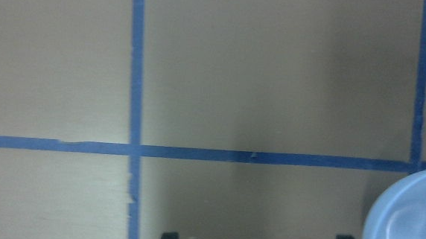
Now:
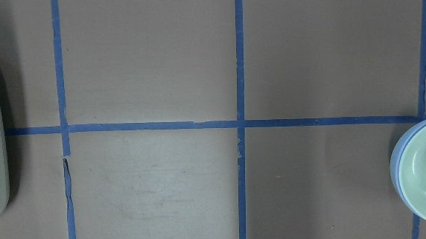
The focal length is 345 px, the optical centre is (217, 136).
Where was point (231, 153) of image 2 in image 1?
[116, 194]
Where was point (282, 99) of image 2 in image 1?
[202, 117]
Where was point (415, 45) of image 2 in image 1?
[413, 52]
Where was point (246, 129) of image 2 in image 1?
[143, 158]
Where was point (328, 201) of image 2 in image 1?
out of view
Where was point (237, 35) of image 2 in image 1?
[138, 10]
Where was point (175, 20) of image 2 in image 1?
out of view
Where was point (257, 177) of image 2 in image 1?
[154, 236]
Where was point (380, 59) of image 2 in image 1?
[359, 69]
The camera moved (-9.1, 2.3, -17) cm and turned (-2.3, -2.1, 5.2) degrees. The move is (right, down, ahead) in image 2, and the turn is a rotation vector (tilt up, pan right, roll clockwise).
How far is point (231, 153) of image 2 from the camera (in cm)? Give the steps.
In image 1: (116, 194)
Lens distortion: small
With the camera's turn undone = (116, 194) rotated by (2.3, 2.1, -5.2) degrees = (135, 188)
Shift in x = 135 - 231 = -96 px
Pixels from centre = 135 - 217 = -82 px
Depth = (focal length · move right - pixels from centre · move ahead) / shift = (345 · (-9.1) - (-82) · (-17)) / (-96) = (-3139.5 - 1394) / (-96) = -4533.5 / (-96) = 47.2 cm
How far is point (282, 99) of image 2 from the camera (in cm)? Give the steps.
In image 1: (202, 117)
Lens distortion: small
With the camera's turn undone = (202, 117) rotated by (2.3, 2.1, -5.2) degrees = (212, 104)
Shift in x = 212 - 282 = -70 px
Pixels from centre = 212 - 217 = -5 px
Depth = (focal length · move right - pixels from centre · move ahead) / shift = (345 · (-9.1) - (-5) · (-17)) / (-70) = (-3139.5 - 85) / (-70) = -3224.5 / (-70) = 46.1 cm
